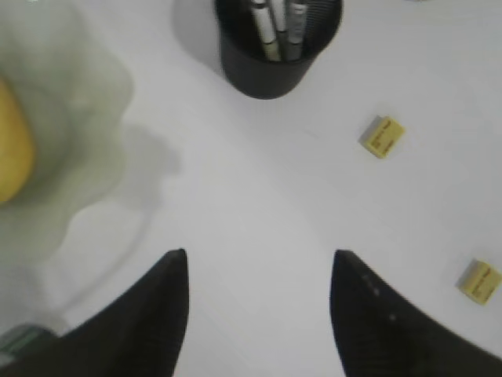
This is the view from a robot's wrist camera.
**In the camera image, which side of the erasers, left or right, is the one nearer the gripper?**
left

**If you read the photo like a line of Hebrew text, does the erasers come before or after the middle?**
before

